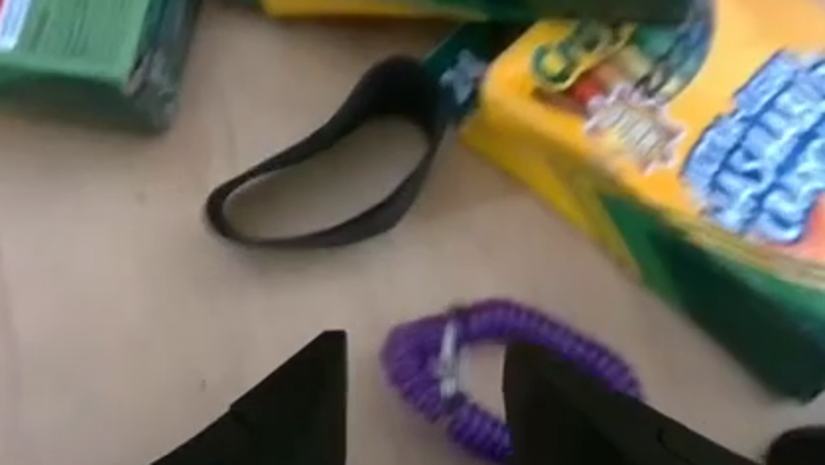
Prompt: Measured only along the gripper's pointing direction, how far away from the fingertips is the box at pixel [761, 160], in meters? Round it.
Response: It's 0.04 meters.

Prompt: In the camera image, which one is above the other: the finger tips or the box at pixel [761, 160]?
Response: The box at pixel [761, 160] appears above the finger tips in the camera image.

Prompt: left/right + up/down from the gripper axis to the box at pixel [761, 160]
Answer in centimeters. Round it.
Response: Move 8 centimeters to the right and 3 centimeters up.

